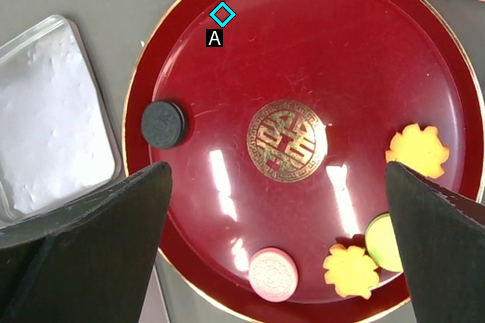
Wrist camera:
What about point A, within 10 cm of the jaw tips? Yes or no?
No.

